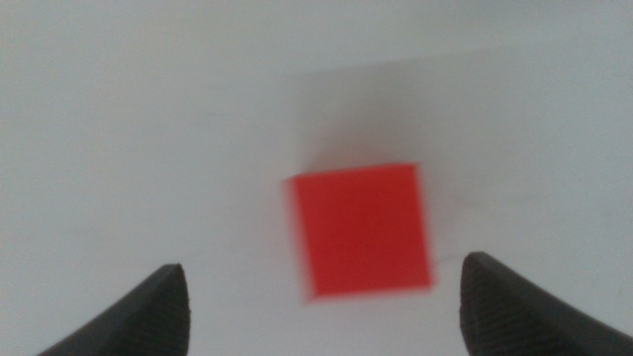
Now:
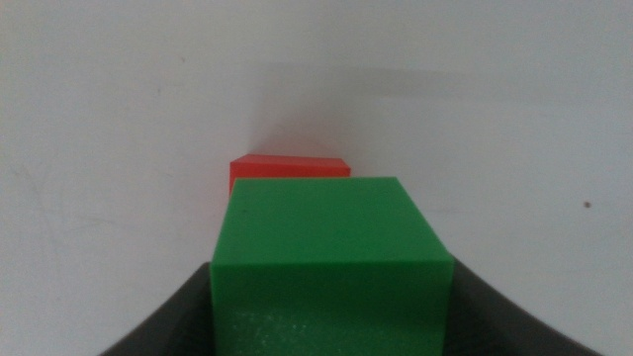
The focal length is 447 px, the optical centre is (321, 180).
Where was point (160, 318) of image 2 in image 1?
on the gripper
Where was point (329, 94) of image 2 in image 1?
[377, 94]
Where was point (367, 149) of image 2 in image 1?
[428, 146]
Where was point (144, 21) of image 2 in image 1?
[174, 56]
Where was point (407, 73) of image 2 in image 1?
[458, 55]
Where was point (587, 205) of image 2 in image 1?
out of view
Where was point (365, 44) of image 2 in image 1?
[406, 34]
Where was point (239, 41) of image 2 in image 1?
[273, 57]
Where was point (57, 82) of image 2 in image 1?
[98, 134]
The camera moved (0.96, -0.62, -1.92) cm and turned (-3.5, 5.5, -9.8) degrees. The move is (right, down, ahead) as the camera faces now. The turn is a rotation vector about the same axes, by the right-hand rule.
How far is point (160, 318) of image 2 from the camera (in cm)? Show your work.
In image 1: it moves with the camera, so can't triangulate
Depth ≈ 8.7 cm
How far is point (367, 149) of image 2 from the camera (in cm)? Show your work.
In image 1: (428, 146)
Lens distortion: small
Corrected for the turn = (428, 146) rotated by (3.5, -5.5, 9.8) degrees = (391, 134)
Shift in x = 391 − 367 = 24 px
Pixels from centre = 391 − 321 = 70 px
Depth = (focal length × move right − pixels from centre × move ahead) / shift = (447 × 0.96 − 70 × (-1.92)) / 24 = (429.12 − (-134.4)) / 24 = 563.52 / 24 = 23.5 cm
